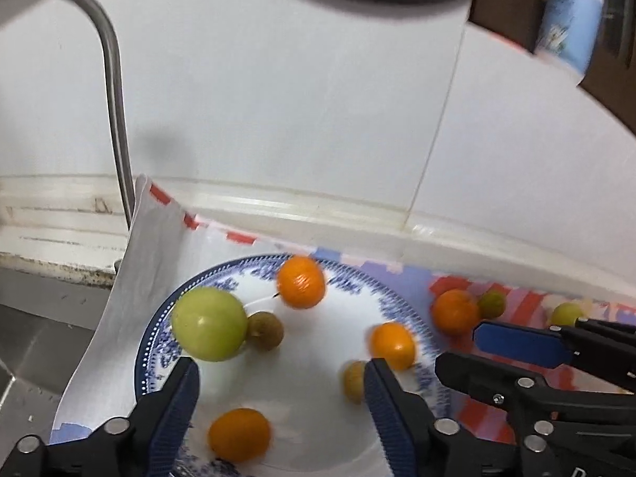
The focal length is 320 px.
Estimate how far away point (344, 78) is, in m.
0.21
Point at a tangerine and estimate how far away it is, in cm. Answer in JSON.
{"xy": [301, 282], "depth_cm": 24.3}
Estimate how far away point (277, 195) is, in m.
0.29
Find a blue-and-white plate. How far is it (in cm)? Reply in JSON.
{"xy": [324, 473], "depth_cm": 16.6}
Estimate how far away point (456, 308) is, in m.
0.24
